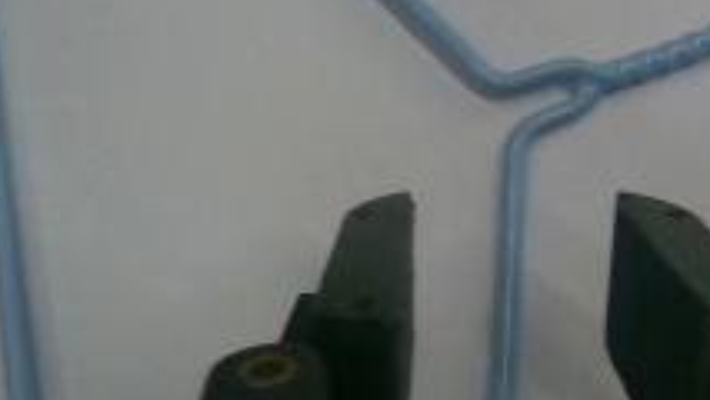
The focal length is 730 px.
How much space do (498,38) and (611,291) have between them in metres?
0.07

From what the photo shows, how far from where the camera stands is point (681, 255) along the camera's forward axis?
0.08 meters

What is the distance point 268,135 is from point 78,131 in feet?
0.13

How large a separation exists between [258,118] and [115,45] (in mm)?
37

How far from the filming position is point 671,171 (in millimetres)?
134

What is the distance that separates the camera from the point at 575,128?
141mm

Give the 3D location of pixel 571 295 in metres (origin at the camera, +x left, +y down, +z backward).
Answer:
(-0.040, 0.017, -0.129)

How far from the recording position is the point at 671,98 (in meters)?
0.14

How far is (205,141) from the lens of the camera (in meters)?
0.15

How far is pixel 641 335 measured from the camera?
3.33 inches

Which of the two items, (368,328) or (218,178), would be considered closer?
(368,328)

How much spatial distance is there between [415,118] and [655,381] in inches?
3.12

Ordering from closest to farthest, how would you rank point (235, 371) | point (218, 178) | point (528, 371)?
point (235, 371) → point (528, 371) → point (218, 178)

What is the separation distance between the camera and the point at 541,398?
0.404 ft

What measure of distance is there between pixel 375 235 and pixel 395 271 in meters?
0.01

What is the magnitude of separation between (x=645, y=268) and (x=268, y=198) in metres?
0.08

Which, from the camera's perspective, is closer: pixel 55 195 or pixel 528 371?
pixel 528 371

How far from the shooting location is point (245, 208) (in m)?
0.14

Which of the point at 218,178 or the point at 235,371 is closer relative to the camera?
the point at 235,371

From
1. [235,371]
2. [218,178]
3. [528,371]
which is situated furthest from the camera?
[218,178]

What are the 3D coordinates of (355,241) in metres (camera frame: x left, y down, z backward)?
(0.000, 0.005, -0.091)

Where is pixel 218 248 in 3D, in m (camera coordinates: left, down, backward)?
(0.026, 0.009, -0.143)

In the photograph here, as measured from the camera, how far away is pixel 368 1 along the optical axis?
0.16 metres
